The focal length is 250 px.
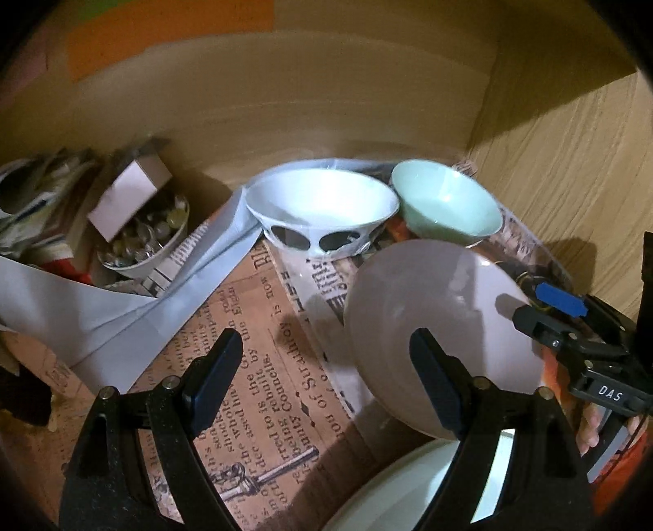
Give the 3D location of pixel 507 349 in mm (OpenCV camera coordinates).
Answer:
(143, 66, 148)

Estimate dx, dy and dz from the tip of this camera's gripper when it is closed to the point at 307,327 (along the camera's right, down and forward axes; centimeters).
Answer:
(-1.2, 1.2, 5.1)

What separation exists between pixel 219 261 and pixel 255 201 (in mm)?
64

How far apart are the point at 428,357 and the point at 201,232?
0.19m

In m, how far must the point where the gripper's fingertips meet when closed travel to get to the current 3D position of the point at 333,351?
0.05

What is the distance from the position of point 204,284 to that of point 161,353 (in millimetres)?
67

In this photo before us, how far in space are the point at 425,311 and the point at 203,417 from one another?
0.555ft

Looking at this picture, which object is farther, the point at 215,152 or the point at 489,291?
the point at 215,152

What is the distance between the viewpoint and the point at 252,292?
0.20 meters

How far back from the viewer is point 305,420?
5.43 inches

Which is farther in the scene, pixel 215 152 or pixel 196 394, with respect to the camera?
pixel 215 152

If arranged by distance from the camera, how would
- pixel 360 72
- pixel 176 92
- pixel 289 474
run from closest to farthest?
pixel 289 474, pixel 176 92, pixel 360 72

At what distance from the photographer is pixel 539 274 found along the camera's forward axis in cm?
24.4

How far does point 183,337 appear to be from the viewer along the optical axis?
0.16m

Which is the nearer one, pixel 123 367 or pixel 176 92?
pixel 123 367

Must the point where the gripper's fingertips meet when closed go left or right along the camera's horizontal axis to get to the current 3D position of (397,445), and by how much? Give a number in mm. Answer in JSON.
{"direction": "right", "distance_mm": 48}

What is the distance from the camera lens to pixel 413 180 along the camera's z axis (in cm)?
27.5

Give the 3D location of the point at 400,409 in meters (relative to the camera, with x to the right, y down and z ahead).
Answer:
(0.037, 0.071, 0.104)

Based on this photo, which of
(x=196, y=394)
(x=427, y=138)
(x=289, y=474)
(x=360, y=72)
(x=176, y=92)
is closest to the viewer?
(x=196, y=394)

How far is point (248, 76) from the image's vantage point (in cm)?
17.2

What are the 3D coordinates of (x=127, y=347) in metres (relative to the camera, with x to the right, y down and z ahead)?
(-0.152, 0.064, 0.141)

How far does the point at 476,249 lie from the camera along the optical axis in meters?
0.26

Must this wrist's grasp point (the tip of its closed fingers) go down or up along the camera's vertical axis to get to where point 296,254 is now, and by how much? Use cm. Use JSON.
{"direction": "up", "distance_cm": 4.4}

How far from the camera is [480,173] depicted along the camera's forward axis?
0.31 meters

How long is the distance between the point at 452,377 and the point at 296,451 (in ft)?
0.36

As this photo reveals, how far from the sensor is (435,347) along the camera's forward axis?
0.289ft

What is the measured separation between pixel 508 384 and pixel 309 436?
142 mm
